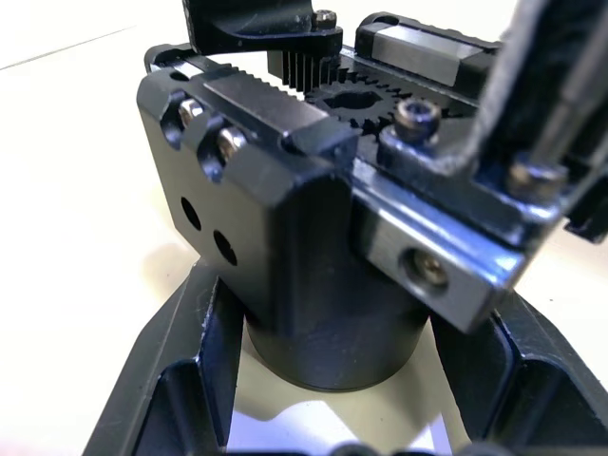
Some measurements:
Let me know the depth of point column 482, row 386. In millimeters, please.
65 millimeters
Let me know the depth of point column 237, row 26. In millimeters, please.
68 millimeters
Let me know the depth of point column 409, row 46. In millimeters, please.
65 millimeters
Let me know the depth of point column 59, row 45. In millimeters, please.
240 millimeters
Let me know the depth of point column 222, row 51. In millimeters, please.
69 millimeters
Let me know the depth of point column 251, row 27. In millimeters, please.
69 millimeters
